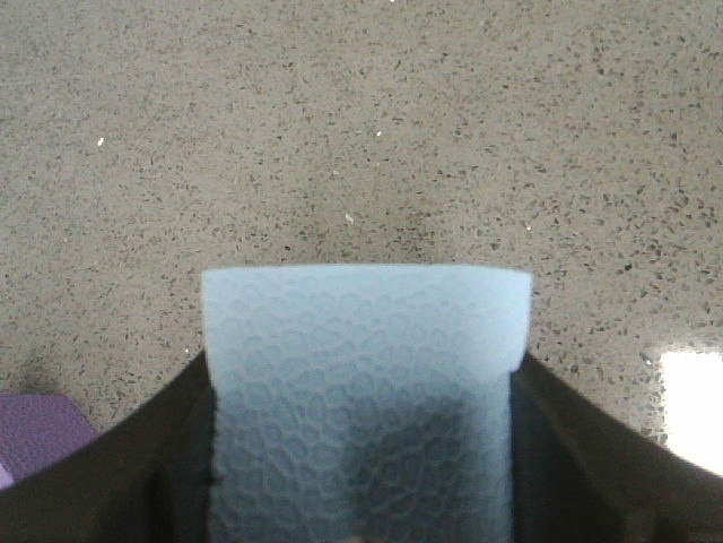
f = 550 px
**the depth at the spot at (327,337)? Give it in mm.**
Roughly 93 mm.

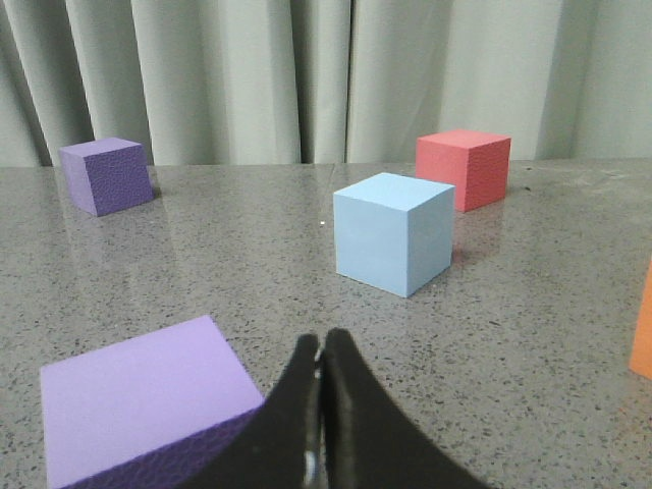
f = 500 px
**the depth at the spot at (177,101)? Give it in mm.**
Roughly 639 mm.

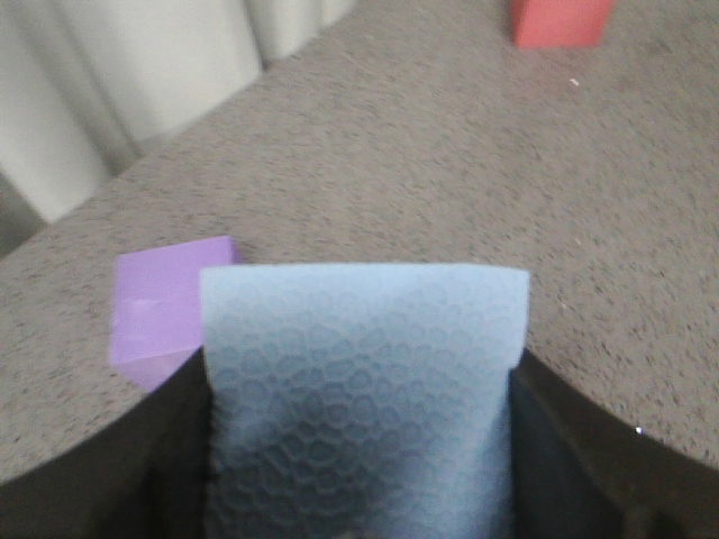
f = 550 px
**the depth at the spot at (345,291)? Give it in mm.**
Roughly 93 mm.

